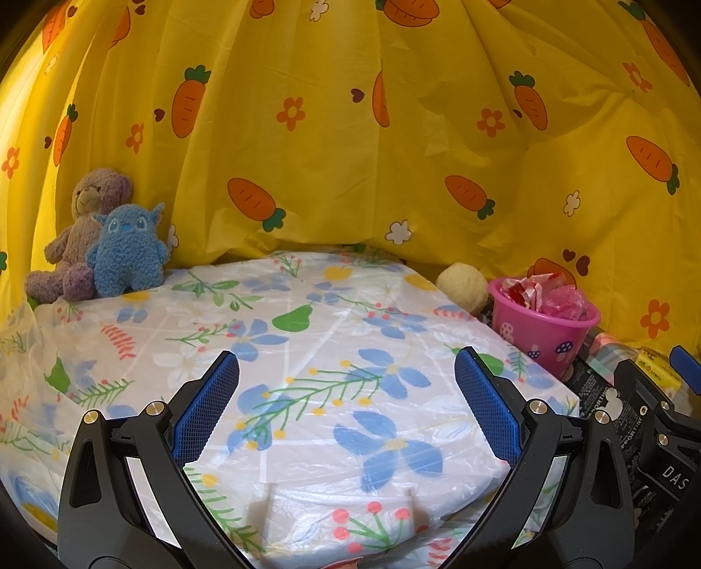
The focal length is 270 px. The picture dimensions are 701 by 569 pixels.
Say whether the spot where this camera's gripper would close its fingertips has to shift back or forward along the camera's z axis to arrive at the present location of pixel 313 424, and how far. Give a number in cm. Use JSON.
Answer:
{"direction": "forward", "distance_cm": 9.7}

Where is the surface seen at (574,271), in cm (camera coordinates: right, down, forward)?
(56.2, -1.9, 48.2)

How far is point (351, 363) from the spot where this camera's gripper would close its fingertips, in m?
0.203

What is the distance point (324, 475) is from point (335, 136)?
545 millimetres

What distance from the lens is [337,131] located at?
47.9 cm

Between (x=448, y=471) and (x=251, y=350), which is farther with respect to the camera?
(x=251, y=350)

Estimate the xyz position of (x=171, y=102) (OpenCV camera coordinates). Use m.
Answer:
(-0.382, -0.385, 0.388)

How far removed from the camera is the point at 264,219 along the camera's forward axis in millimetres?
606

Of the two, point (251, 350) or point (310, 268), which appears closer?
point (251, 350)

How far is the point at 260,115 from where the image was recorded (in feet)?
1.652

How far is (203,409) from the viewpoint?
7.6cm

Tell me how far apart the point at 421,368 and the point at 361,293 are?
8.57 inches

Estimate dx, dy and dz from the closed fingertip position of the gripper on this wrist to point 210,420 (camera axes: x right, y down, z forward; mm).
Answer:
(-51, 18, -50)

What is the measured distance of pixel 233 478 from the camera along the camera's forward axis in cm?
15.7

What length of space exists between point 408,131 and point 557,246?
46.8cm

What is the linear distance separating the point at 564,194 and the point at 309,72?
0.663 meters

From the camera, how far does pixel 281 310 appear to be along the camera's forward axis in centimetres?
43.3

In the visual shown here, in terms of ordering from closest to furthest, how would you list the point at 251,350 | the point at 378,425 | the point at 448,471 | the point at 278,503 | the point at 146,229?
the point at 278,503
the point at 448,471
the point at 378,425
the point at 251,350
the point at 146,229

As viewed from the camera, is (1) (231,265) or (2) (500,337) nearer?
(2) (500,337)

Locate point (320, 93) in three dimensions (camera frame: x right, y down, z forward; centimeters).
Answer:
(-5.4, -38.1, 44.8)

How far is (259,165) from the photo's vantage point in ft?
1.805

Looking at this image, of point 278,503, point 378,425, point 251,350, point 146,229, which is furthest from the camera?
point 146,229

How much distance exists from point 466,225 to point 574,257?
320 millimetres

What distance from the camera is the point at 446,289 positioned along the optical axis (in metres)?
0.600

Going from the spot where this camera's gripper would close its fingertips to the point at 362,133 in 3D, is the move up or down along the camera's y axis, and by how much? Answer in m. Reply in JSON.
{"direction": "up", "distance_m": 0.323}

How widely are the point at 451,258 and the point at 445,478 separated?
60.0 centimetres

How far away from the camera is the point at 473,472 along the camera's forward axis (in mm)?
171
